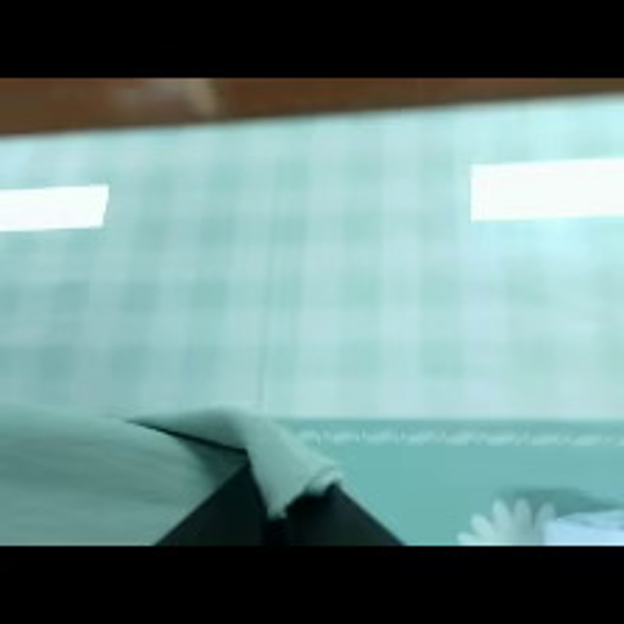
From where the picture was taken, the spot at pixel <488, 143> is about 27.1 inches away.
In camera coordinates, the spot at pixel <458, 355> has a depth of 23.9 inches.
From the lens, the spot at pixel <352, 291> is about 25.6 inches away.
